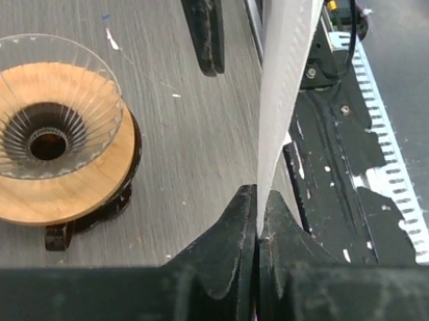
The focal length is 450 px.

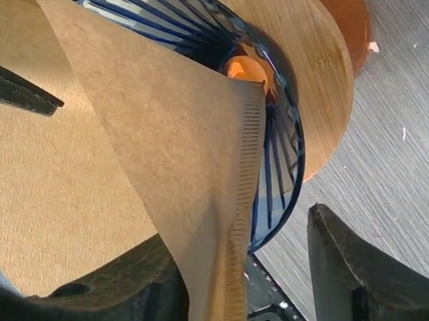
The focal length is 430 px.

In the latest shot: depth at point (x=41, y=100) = 4.7 in
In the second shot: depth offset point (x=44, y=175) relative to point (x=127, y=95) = 1.8 in
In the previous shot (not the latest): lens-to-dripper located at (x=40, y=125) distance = 13.0 in
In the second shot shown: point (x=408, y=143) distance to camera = 11.6 in
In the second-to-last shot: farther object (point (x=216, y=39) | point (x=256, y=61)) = point (x=256, y=61)
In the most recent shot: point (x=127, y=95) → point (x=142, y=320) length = 2.0 in
